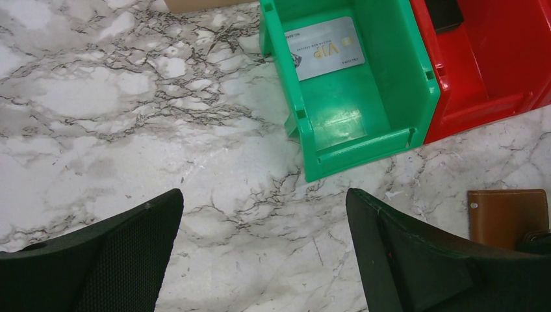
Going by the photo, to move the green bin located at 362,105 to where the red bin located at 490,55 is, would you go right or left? right
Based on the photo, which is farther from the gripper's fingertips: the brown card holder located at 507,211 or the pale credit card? the brown card holder
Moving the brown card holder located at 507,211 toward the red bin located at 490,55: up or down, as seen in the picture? up
